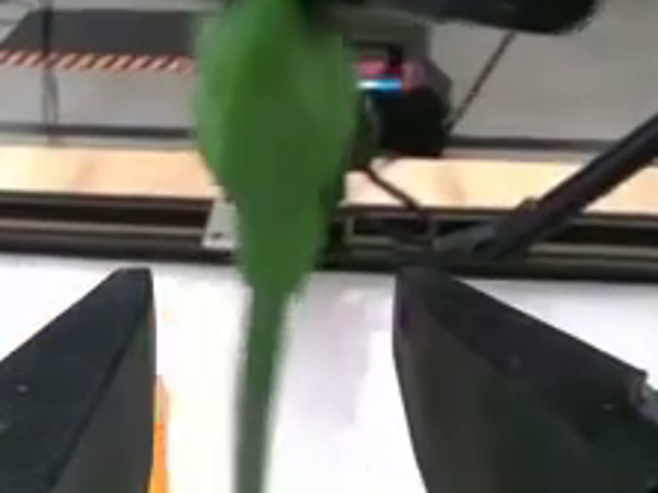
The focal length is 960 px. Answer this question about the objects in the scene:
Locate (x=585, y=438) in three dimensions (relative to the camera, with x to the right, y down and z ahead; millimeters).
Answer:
(17, 13, 71)

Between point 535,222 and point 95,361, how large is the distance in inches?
26.86

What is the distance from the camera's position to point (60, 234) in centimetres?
78.4

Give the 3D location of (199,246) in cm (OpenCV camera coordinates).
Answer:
(-10.6, 0.0, 77.0)

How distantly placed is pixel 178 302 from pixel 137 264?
62 mm

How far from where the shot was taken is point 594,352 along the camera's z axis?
0.09 metres

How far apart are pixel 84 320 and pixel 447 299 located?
0.116ft

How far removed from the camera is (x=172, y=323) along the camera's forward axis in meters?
0.71

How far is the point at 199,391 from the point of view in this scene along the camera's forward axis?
65.5 cm

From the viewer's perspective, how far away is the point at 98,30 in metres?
3.45

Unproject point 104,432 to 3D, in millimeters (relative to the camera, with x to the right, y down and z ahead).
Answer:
(-18, 15, 76)

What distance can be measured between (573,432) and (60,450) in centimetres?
3.6

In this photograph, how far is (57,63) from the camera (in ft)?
10.59

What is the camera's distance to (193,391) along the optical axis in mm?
655

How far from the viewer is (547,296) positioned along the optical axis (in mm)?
745

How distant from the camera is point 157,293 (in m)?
0.74

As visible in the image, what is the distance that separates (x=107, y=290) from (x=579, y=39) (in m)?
3.50

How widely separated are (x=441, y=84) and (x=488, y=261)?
4.567ft
